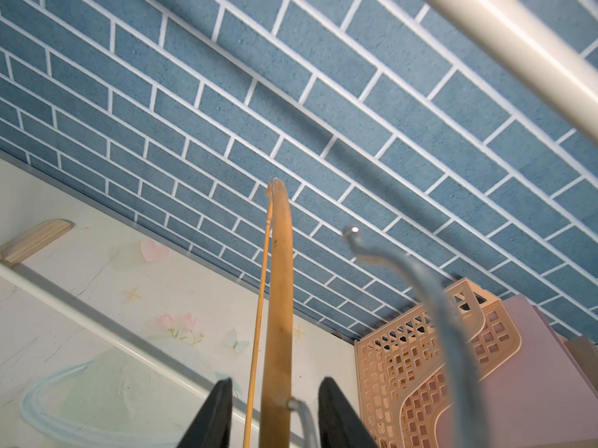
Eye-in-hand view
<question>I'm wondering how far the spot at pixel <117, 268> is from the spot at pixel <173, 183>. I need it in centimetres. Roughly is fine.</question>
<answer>approx. 17 cm</answer>
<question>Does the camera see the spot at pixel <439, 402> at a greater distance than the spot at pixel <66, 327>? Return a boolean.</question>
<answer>true</answer>
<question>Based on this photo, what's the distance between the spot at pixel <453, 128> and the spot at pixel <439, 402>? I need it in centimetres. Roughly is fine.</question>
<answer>approx. 40 cm</answer>
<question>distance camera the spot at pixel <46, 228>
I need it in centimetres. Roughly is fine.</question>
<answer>approx. 37 cm</answer>
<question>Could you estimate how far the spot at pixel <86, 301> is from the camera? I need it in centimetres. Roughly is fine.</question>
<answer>approx. 34 cm</answer>
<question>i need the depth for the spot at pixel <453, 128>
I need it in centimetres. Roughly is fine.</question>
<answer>approx. 33 cm</answer>
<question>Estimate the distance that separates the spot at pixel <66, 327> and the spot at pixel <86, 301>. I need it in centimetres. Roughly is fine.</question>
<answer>approx. 4 cm</answer>
